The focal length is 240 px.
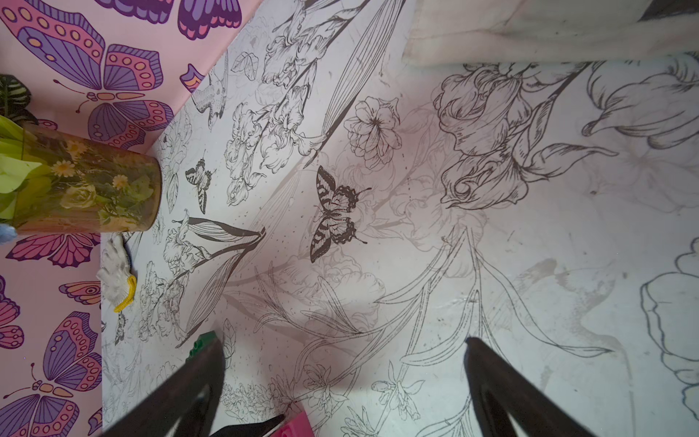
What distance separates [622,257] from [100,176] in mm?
611

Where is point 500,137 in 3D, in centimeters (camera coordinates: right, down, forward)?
(10.6, -4.8, 16.6)

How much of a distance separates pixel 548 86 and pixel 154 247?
0.592 meters

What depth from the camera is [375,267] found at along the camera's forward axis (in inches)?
8.31

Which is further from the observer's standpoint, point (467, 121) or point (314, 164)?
point (314, 164)

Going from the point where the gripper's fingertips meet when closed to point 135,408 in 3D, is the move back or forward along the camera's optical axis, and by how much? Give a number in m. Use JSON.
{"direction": "back", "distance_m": 0.031}

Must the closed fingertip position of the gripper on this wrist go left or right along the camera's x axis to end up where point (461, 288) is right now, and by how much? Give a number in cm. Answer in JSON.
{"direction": "right", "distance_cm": 8.2}

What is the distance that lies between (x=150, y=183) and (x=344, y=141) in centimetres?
41.9

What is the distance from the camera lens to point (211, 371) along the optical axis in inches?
3.43

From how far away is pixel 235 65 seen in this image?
0.353 metres

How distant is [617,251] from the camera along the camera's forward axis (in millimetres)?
133

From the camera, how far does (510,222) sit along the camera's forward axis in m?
0.160

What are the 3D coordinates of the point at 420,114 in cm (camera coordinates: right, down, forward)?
(6.2, -7.5, 19.8)

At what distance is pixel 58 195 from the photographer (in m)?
0.370

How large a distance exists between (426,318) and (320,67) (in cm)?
24.6

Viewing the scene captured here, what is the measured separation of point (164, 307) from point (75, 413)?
1.540 ft

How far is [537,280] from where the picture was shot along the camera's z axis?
15.1 centimetres

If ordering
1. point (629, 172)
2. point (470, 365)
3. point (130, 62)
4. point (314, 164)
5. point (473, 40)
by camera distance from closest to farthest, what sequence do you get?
point (470, 365)
point (629, 172)
point (473, 40)
point (314, 164)
point (130, 62)

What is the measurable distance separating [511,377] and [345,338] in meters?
0.170

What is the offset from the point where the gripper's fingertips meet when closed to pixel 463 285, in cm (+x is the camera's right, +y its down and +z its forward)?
(8.4, -0.4, 7.7)

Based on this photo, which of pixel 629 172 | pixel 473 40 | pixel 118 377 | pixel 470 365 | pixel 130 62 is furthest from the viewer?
pixel 118 377

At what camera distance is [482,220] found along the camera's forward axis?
6.65 inches

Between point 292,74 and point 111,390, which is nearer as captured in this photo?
point 292,74

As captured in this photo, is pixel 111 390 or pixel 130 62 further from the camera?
pixel 111 390

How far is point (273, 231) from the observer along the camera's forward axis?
0.937ft

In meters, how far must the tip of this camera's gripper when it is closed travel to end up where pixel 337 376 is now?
0.157

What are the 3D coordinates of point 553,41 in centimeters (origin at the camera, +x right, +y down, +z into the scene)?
(12.8, -9.7, 14.8)
